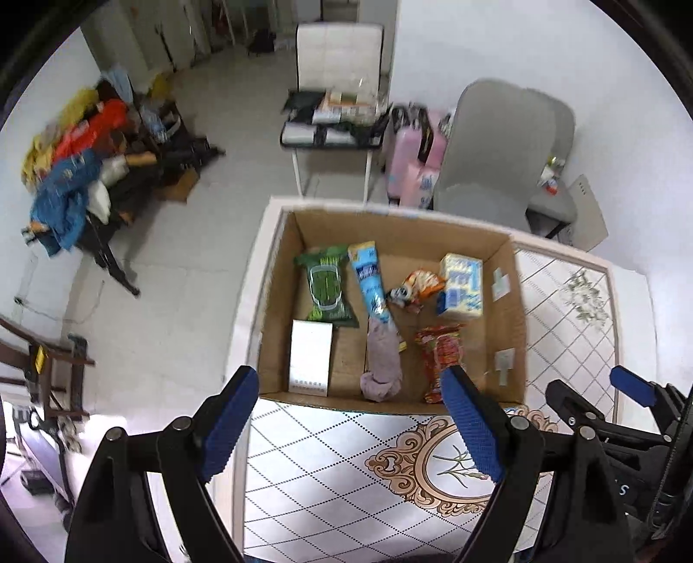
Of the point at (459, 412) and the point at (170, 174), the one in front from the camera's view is the point at (459, 412).
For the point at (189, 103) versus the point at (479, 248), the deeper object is the point at (189, 103).
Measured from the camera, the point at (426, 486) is 32.2 centimeters away.
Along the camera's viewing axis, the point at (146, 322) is 111.1 centimeters out.
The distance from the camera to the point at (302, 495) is 31.8 centimeters.
